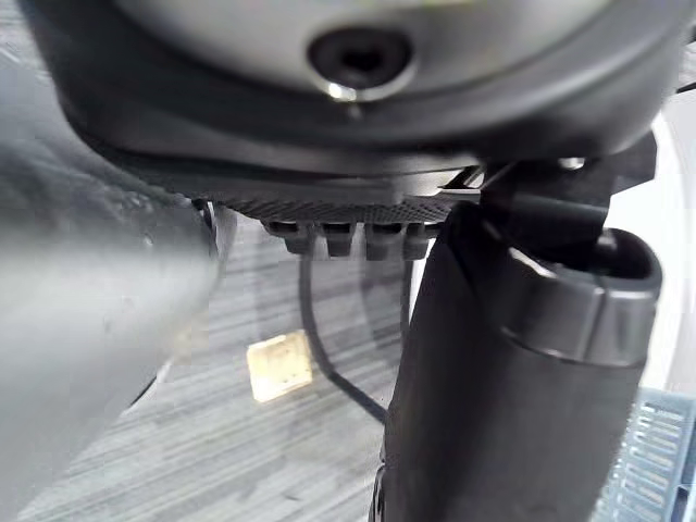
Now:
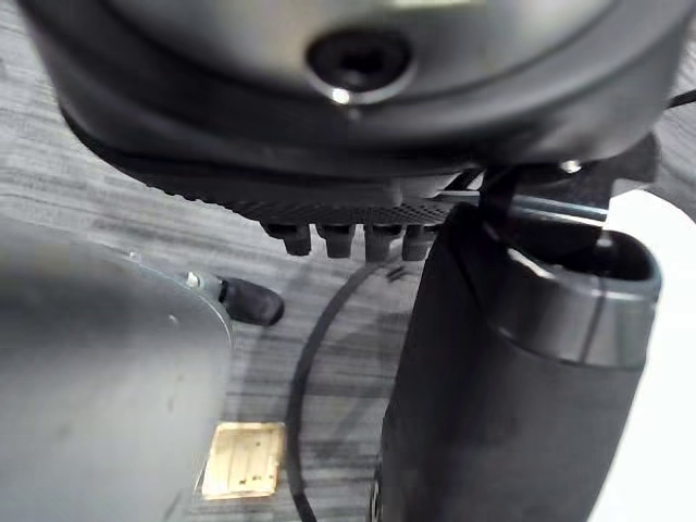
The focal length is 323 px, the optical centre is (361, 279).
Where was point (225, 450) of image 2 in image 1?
[262, 363]
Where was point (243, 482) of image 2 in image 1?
[285, 381]
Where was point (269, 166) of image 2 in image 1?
on the gripper
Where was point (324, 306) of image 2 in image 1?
hidden
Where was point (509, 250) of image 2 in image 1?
on the gripper
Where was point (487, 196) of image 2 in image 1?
on the gripper
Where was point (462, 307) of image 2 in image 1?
on the gripper
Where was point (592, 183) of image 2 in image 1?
on the gripper
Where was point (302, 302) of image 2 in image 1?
hidden
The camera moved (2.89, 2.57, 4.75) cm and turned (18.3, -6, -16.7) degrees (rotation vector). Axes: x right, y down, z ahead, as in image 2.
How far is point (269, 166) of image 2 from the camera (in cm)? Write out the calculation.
Same point in image 1: it moves with the camera, so can't triangulate
Estimated depth ≈ 5.8 cm
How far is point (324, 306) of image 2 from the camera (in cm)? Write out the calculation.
Same point in image 1: hidden, so can't triangulate
Estimated depth ≈ 64.1 cm
